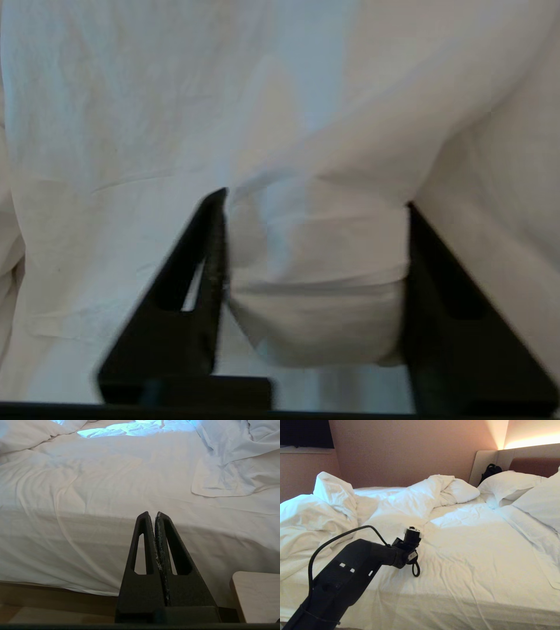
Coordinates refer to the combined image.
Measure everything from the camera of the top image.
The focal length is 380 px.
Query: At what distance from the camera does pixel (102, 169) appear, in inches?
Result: 8.3 inches or so.
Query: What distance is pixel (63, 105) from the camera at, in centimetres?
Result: It's about 21.9 centimetres away.
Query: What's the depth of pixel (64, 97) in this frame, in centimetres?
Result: 21.6 centimetres, roughly.
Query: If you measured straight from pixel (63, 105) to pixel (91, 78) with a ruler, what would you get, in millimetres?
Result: I get 33 millimetres.
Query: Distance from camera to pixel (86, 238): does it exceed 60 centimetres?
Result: No
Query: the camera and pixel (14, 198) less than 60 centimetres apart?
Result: Yes
